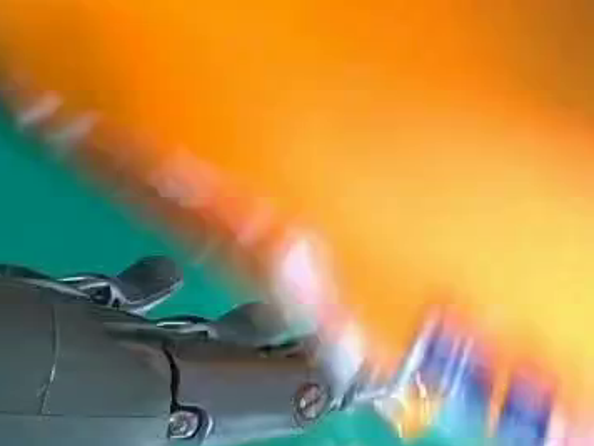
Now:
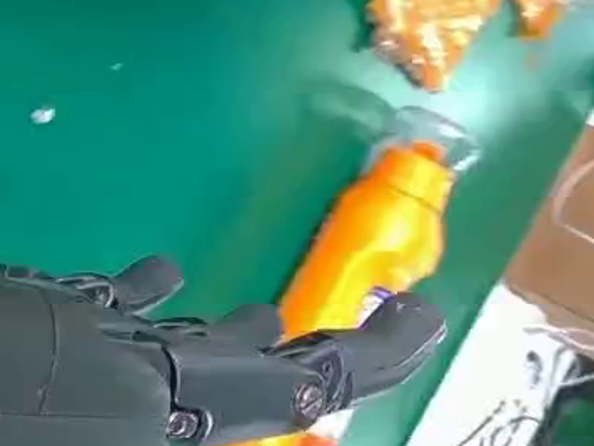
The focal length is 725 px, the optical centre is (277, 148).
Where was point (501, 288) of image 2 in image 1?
out of view
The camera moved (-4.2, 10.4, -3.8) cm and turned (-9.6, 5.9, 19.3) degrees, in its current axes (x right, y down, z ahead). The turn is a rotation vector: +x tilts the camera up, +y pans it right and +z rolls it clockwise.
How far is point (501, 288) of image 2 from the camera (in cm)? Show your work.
Match in image 1: out of view, so can't triangulate
Depth by eye ≈ 81.3 cm
